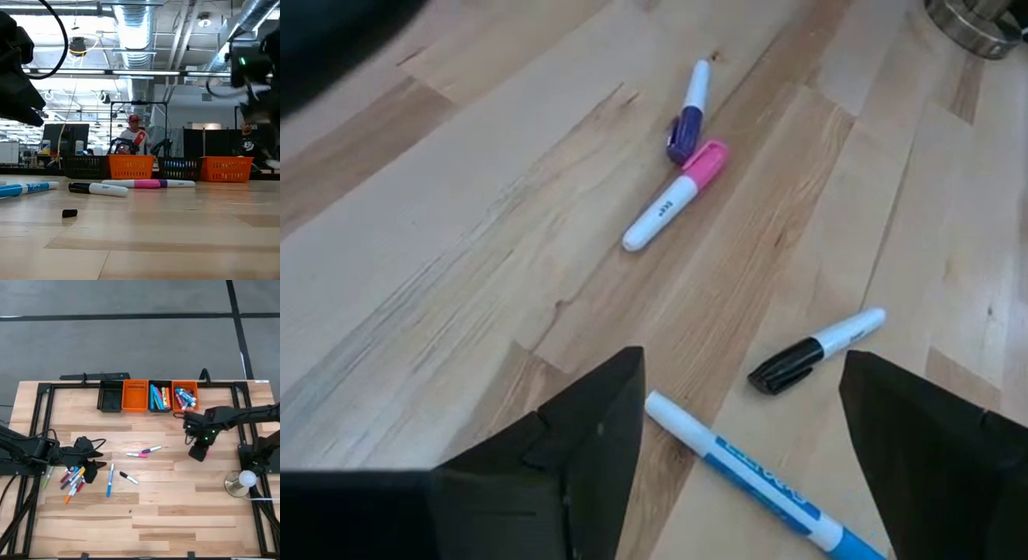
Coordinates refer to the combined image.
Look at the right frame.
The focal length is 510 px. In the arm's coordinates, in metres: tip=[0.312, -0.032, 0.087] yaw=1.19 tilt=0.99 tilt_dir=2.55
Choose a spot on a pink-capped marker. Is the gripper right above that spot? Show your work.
Pink-capped marker: pixel (673, 197)
Going straight down, the gripper lands at: (648, 479)
Error right in the image: about 0.000 m
Error up in the image: about 0.126 m
Image right, in the arm's axes = (cos(yaw), sin(yaw)) = (cos(1.19), sin(1.19)) = (0.372, 0.928)
Image up, in the arm's axes = (-sin(yaw), cos(yaw)) = (-0.928, 0.372)
Move = error right * image right + error up * image up = 0.000 * (0.372, 0.928) + 0.126 * (-0.928, 0.372) = (-0.117, 0.047) m
New position = tip + move = (0.312, -0.032) + (-0.117, 0.047) = (0.195, 0.015) m
Distance to move = sqrt((-0.117)^2 + 0.047^2) = 0.126 m
Lined up (within 0.02 m)? 0.126 >= 0.02, so no
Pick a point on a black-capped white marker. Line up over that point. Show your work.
Black-capped white marker: pixel (813, 351)
Going straight down, the gripper lands at: (648, 479)
Error right in the image: about 0.069 m
Error up in the image: about 0.058 m
Image right, in the arm's axes = (cos(yaw), sin(yaw)) = (cos(1.19), sin(1.19)) = (0.372, 0.928)
Image up, in the arm's axes = (-sin(yaw), cos(yaw)) = (-0.928, 0.372)
Move = error right * image right + error up * image up = 0.069 * (0.372, 0.928) + 0.058 * (-0.928, 0.372) = (-0.028, 0.086) m
New position = tip + move = (0.312, -0.032) + (-0.028, 0.086) = (0.284, 0.054) m
Distance to move = sqrt((-0.028)^2 + 0.086^2) = 0.090 m
Lined up before moving (within 0.02 m)? 0.090 >= 0.02, so no
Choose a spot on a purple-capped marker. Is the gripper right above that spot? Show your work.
Purple-capped marker: pixel (690, 114)
Going straight down, the gripper lands at: (648, 479)
Error right in the image: about 0.007 m
Error up in the image: about 0.189 m
Image right, in the arm's axes = (cos(yaw), sin(yaw)) = (cos(1.19), sin(1.19)) = (0.372, 0.928)
Image up, in the arm's axes = (-sin(yaw), cos(yaw)) = (-0.928, 0.372)
Move = error right * image right + error up * image up = 0.007 * (0.372, 0.928) + 0.189 * (-0.928, 0.372) = (-0.173, 0.077) m
New position = tip + move = (0.312, -0.032) + (-0.173, 0.077) = (0.139, 0.045) m
Distance to move = sqrt((-0.173)^2 + 0.077^2) = 0.189 m
Lined up (within 0.02 m)? 0.189 >= 0.02, so no
